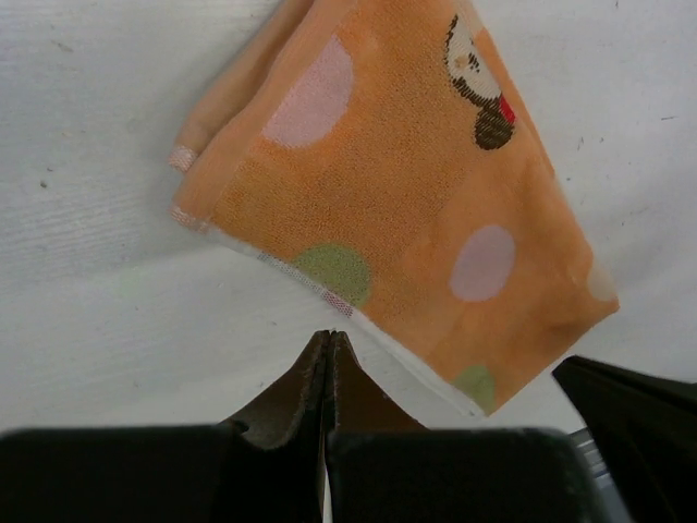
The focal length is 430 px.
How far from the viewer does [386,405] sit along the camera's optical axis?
83mm

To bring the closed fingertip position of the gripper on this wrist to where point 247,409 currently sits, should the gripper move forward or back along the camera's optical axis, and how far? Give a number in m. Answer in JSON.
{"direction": "back", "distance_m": 0.065}

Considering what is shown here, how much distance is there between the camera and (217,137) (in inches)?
6.54

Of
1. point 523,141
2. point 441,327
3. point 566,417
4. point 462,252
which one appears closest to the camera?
point 523,141

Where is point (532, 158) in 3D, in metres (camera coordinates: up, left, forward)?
(0.056, -0.092, 0.220)

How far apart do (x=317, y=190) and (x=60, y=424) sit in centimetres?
17.0

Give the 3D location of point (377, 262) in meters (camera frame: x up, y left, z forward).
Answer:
(0.002, -0.011, 0.218)

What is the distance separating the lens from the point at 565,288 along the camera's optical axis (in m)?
0.278

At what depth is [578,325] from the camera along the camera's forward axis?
0.302 metres

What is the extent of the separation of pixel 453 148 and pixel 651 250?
0.194m

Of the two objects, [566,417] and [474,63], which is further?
[566,417]

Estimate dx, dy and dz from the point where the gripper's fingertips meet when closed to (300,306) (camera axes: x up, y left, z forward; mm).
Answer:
(3, 21, 72)

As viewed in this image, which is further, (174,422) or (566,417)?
(566,417)

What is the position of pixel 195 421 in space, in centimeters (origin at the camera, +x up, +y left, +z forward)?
(-8.6, 8.8, 23.2)

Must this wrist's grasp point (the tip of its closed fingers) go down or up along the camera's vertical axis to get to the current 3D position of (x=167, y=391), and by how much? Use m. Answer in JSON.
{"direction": "down", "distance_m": 0.041}

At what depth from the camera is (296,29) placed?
158 millimetres

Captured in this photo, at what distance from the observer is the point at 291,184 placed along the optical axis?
184 mm

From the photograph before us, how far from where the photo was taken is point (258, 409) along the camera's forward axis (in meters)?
0.082

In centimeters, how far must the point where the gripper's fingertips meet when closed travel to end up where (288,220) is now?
6.7

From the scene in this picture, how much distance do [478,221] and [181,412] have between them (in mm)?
190

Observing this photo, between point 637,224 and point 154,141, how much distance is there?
29.2 cm

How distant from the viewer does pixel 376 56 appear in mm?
172

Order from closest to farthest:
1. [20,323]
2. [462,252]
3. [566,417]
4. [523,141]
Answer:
[20,323] < [523,141] < [462,252] < [566,417]

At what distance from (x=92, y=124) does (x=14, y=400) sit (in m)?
0.133

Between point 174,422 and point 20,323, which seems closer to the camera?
point 20,323

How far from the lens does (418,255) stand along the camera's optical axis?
0.225 metres

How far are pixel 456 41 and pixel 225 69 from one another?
0.316 feet
